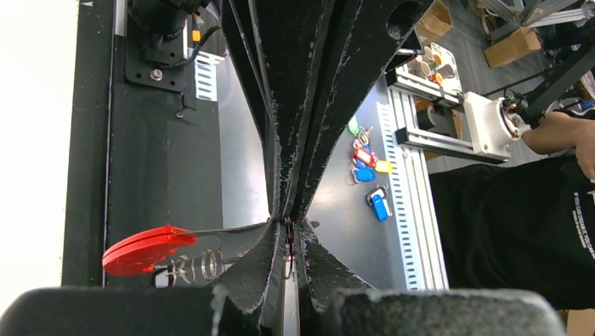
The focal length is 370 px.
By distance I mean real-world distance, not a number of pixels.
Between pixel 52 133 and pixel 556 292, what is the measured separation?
955mm

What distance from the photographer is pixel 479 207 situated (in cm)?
87.1

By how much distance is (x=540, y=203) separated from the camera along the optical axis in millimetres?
798

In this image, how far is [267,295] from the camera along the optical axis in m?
0.070

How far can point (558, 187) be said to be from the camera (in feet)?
2.575

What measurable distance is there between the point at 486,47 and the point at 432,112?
3050 millimetres

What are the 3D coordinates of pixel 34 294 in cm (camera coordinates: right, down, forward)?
(-2.4, 1.2, 3.3)

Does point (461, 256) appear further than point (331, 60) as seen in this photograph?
Yes

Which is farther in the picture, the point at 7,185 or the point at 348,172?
the point at 348,172

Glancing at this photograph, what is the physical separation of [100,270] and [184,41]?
0.980ft

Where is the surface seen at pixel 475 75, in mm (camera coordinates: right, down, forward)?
(1470, -767, 3052)

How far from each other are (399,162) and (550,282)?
0.436m

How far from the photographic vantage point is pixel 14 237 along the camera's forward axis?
32.1 cm

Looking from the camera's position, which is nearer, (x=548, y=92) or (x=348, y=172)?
(x=348, y=172)

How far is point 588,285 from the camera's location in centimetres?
73.2

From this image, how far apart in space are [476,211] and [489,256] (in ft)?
0.350

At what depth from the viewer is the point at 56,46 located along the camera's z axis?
1.277 ft

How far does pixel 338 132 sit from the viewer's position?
0.376 feet

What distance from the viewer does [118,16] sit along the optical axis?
1.456ft

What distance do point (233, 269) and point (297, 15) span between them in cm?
6.2

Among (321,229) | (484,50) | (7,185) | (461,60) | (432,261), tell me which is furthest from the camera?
(484,50)

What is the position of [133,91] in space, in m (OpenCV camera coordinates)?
(-0.190, -0.089, 0.429)

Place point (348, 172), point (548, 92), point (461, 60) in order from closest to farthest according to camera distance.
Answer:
1. point (348, 172)
2. point (548, 92)
3. point (461, 60)
